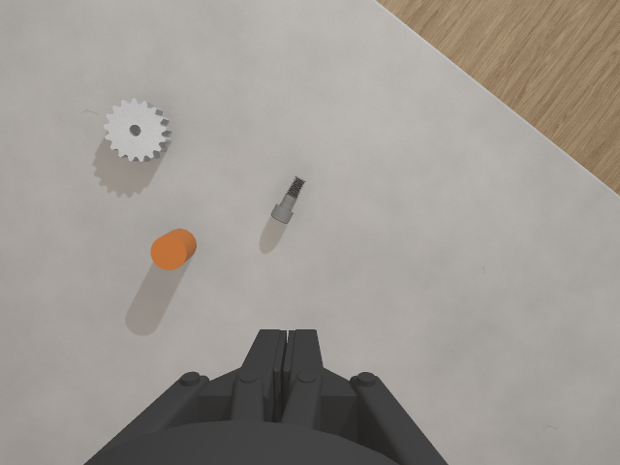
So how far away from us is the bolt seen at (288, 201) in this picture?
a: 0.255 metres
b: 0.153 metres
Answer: a
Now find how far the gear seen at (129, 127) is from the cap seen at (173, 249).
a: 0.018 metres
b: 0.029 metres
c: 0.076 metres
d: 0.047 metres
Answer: c
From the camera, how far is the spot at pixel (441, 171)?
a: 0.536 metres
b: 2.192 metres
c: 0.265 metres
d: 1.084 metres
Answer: c
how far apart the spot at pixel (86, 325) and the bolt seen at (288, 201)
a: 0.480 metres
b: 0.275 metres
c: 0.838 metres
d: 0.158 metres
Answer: d
